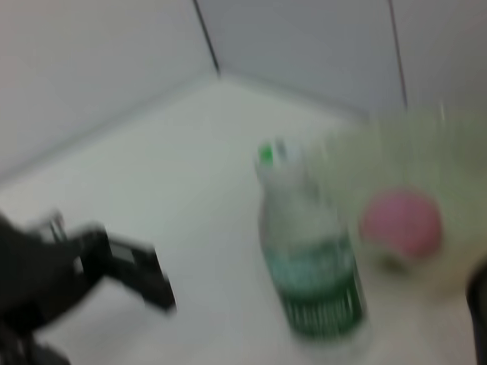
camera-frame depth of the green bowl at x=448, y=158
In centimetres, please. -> 57.2 centimetres.
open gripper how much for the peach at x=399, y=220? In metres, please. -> 0.063 metres.
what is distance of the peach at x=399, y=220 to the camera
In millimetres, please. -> 478 millimetres.
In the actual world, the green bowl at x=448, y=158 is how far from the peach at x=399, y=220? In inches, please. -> 5.1 inches.
